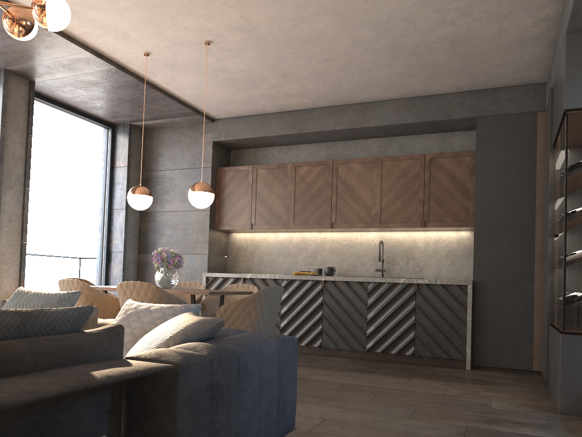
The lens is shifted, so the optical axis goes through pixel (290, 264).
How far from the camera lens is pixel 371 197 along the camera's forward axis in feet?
20.0

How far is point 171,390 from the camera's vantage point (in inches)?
69.9

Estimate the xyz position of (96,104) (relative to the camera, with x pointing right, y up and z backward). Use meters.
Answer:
(-2.43, 2.00, -6.29)

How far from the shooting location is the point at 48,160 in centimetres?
615

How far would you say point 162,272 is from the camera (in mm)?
4602

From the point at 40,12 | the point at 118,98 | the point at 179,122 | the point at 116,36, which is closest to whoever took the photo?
the point at 40,12

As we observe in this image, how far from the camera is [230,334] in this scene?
2.68 metres

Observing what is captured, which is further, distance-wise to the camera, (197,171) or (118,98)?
(197,171)

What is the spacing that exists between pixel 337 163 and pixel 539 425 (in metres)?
3.95

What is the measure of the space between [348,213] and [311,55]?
2013mm

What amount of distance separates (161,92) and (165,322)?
4139 millimetres

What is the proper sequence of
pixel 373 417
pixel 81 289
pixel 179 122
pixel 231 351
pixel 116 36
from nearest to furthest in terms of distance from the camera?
pixel 231 351 → pixel 373 417 → pixel 81 289 → pixel 116 36 → pixel 179 122

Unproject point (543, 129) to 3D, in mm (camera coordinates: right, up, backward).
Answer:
(2632, 1409, -5240)

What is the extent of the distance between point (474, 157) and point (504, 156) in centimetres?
36

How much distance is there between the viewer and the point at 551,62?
4819 millimetres

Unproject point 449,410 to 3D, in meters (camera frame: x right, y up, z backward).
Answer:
(1.13, -1.03, -3.56)

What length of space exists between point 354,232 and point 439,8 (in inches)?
120

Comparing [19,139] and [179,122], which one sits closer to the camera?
[19,139]

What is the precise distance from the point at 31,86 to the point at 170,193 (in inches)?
85.0

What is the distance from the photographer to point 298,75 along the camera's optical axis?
17.4 feet

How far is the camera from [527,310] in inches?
206

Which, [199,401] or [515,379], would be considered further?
[515,379]

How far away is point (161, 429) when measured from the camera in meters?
1.77
